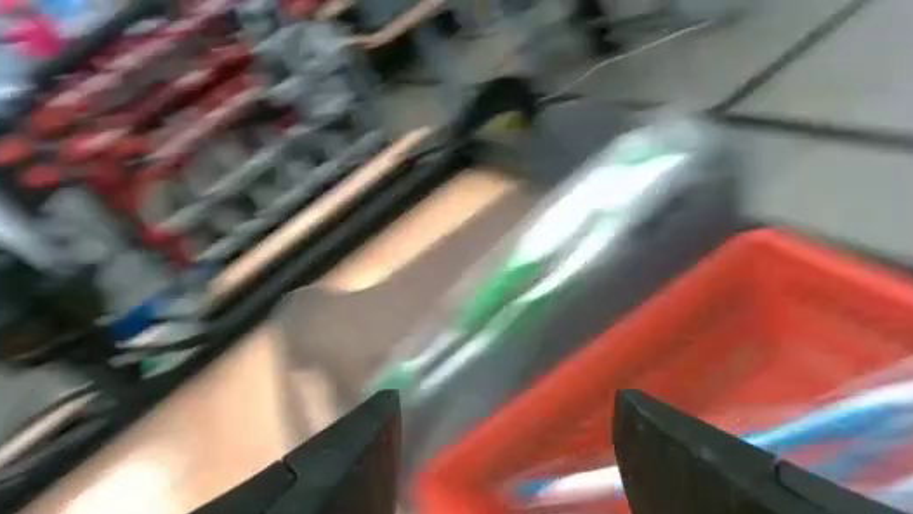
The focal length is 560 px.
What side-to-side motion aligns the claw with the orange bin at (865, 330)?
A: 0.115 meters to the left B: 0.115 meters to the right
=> B
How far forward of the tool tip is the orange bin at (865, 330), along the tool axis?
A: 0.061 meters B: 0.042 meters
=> A
